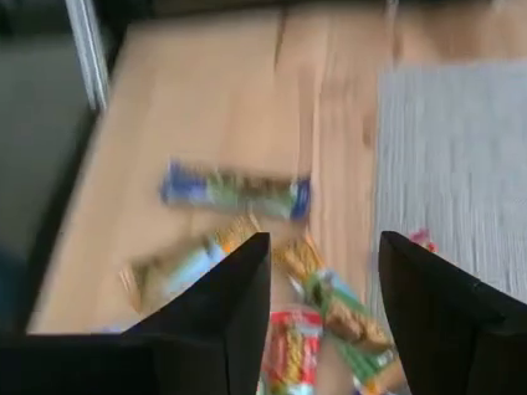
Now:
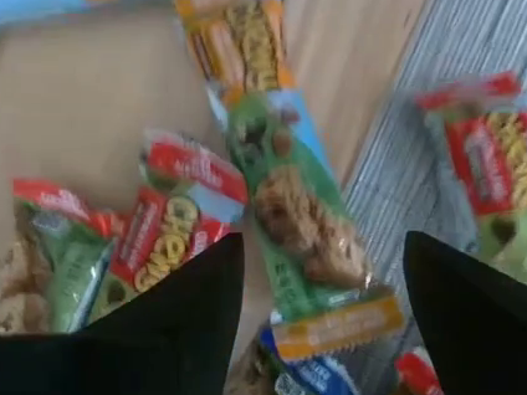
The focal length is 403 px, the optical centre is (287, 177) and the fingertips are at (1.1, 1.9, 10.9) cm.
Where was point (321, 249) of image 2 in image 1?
[364, 335]
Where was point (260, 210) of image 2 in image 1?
[330, 325]
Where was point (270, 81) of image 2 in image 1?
[316, 267]
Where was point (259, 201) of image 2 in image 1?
[328, 321]
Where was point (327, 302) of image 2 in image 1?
[378, 364]
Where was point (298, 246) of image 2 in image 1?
[354, 337]
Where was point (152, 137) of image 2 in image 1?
[272, 309]
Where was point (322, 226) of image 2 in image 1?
[361, 323]
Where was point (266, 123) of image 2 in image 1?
[320, 284]
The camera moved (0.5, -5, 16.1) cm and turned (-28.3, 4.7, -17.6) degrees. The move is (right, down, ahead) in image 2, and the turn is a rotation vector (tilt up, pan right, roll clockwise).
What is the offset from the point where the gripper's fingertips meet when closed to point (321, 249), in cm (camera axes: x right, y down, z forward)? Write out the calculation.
Match in image 1: (364, 335)
Lens distortion: small
Corrected for the turn = (364, 335) rotated by (28.3, -4.7, 17.6) degrees = (308, 140)
Shift in y = 140 - 249 = -109 px
Pixels from centre = 140 - 177 = -37 px
Depth = (focal length × move down - pixels from centre × move ahead) / shift = (403 × (-5) - (-37) × 16.1) / (-109) = (-2015 - (-595.7)) / (-109) = -1419.3 / (-109) = 13.0 cm
Right of the camera = (x - centre x) × depth / focal length = (321 - 287) × 13.0 / 403 = 1.1 cm
Down from the camera = (y - centre y) × depth / focal length = (249 - 177) × 13.0 / 403 = 2.3 cm
From the fingertips = (right, down, depth) - fingertips = (1.1, 2.3, 13.0) - (1.1, 1.9, 10.9) = (0.0, 0.4, 2.1) cm
Would the fingertips close on that exact spot? no
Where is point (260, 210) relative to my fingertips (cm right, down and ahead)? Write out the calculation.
Match in image 1: (330, 325)
Lens distortion: small
Corrected for the turn = (330, 325) rotated by (28.3, -4.7, 17.6) degrees = (281, 123)
Shift in y = 123 - 210 = -87 px
Pixels from centre = 123 - 177 = -54 px
Depth = (focal length × move down - pixels from centre × move ahead) / shift = (403 × (-5) - (-54) × 16.1) / (-87) = (-2015 - (-869.4)) / (-87) = -1145.6 / (-87) = 13.2 cm
Right of the camera = (x - centre x) × depth / focal length = (260 - 287) × 13.2 / 403 = -0.9 cm
Down from the camera = (y - centre y) × depth / focal length = (210 - 177) × 13.2 / 403 = 1.1 cm
From the fingertips = (right, down, depth) - fingertips = (-0.9, 1.1, 13.2) - (1.1, 1.9, 10.9) = (-2.0, -0.8, 2.3) cm
Would the fingertips close on that exact spot? no
